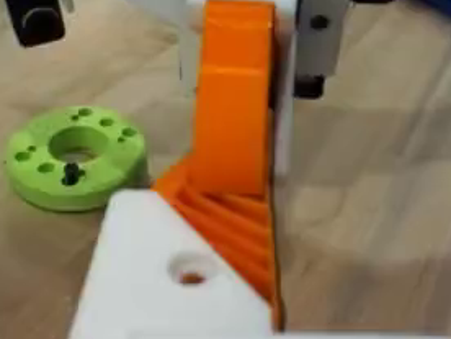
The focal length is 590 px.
In reality, the lime-green disc at pixel [80, 136] is 8.5 centimetres wide.
As far as I can tell, the lime-green disc at pixel [80, 136] is 41.0 centimetres from the camera.
